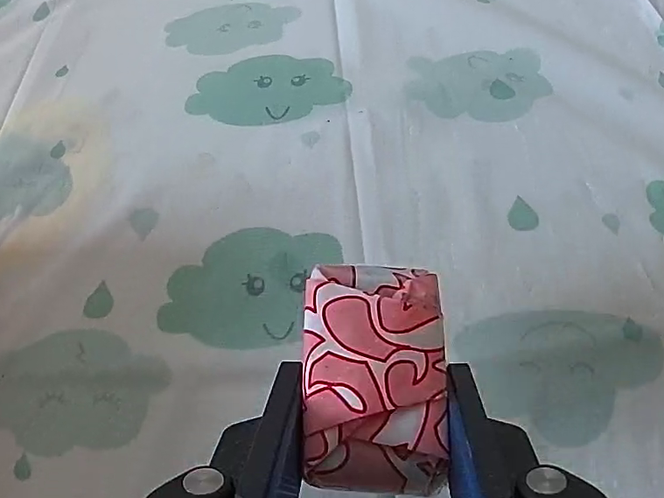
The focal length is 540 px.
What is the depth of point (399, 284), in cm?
11.2
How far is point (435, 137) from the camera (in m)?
0.20
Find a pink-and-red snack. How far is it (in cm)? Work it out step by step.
Location: (372, 325)
Edges: (375, 267), (375, 491)
Span in the image = 491 − 267 = 224 px
Real span ≈ 4.6 cm
Depth = focal length × real span / span in the image = 540 × 4.6 / 224 = 11.1 cm
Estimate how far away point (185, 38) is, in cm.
24.1
